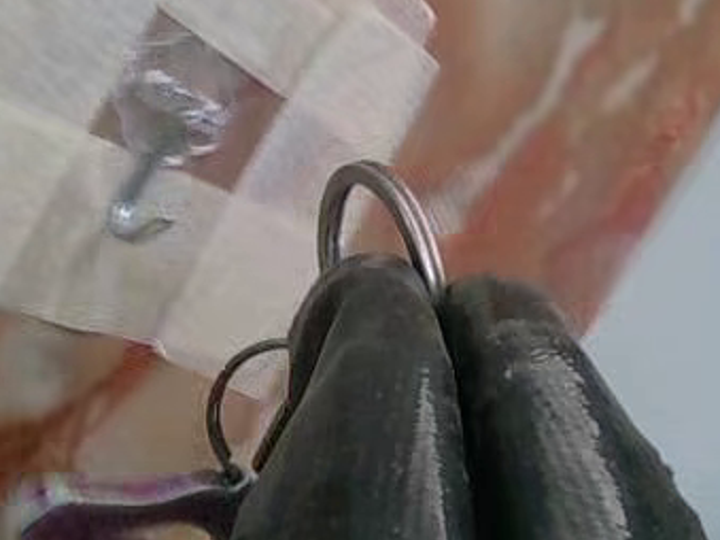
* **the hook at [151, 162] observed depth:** 162 mm
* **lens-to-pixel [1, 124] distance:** 140 mm
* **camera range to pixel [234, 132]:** 172 mm
